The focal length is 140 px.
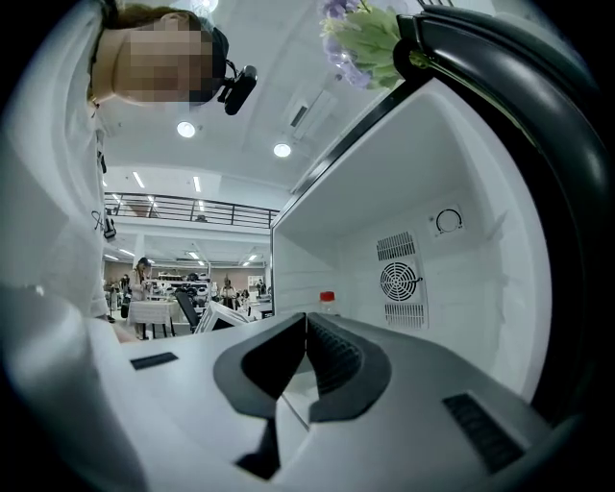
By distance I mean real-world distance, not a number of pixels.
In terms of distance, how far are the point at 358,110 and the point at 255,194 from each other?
3.86 metres

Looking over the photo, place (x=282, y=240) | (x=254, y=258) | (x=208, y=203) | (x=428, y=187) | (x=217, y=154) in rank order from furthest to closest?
1. (x=254, y=258)
2. (x=208, y=203)
3. (x=217, y=154)
4. (x=282, y=240)
5. (x=428, y=187)

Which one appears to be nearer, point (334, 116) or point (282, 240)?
point (282, 240)

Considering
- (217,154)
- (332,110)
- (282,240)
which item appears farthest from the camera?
(217,154)

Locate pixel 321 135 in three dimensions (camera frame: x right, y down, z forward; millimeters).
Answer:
(352, -2840, 3362)

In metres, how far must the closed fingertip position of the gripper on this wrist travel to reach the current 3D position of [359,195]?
0.19

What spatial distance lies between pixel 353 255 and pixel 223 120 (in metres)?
4.22

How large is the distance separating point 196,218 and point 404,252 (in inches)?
190.77

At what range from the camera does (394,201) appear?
231 millimetres

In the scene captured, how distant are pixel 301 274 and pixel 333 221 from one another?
156mm

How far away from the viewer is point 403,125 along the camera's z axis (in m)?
0.10

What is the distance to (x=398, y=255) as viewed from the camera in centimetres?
28.4

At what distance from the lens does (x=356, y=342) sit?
0.06 m

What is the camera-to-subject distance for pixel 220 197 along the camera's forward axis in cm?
400.5

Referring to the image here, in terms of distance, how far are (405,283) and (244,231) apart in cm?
440.6

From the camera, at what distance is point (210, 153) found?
127.71 inches

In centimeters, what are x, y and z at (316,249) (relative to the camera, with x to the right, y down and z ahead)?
(2.3, 2.3, 40.1)

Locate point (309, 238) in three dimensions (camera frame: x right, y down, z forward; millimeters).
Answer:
(4, -6, 396)

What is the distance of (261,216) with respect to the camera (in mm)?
4601

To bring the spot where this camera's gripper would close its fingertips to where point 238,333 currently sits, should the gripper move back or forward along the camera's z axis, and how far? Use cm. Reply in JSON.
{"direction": "back", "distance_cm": 3.9}

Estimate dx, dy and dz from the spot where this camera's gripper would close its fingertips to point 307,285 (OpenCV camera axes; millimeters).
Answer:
(6, 63, 257)

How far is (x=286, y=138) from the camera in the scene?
3.41 metres

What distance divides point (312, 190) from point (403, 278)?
24.2cm

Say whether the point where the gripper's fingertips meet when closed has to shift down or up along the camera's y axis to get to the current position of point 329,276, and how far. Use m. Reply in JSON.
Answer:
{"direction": "down", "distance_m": 0.047}

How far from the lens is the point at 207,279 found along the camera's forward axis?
3.50 m

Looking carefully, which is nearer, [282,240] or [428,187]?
[428,187]
